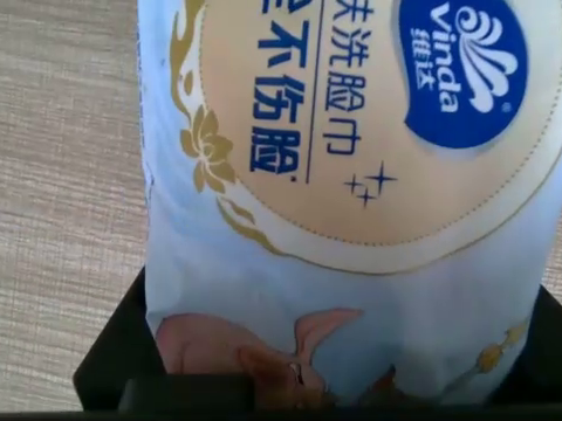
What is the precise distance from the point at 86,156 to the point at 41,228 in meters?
0.03

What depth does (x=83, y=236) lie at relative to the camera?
14.7cm

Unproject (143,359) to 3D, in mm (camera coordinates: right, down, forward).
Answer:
(-27, 29, 74)

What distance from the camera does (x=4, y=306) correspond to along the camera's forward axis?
152mm

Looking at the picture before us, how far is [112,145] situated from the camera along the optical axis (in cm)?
14.5

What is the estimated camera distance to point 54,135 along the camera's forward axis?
14.6 centimetres

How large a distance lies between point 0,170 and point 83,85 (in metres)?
0.05

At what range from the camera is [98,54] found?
14.3 cm

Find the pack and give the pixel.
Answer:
(379,152)

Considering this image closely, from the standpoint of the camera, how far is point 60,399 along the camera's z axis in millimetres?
153

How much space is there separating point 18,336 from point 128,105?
0.10m

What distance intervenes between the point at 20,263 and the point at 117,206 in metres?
0.05

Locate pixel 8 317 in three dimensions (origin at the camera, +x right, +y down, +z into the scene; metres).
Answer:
(-0.109, 0.043, 0.152)

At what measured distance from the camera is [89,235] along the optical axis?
14.7 cm

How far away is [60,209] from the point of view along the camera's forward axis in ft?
0.48
